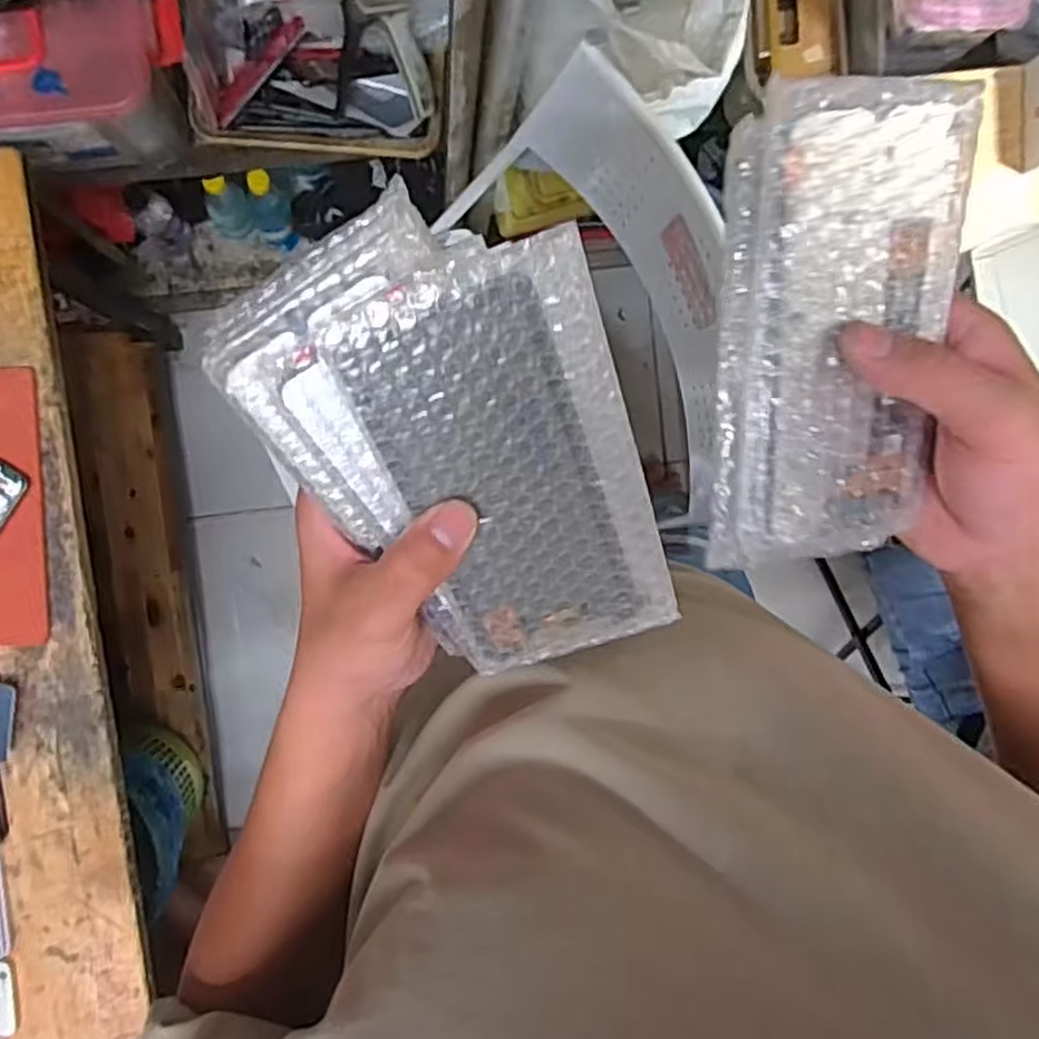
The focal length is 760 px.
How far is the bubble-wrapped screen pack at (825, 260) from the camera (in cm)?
29.4
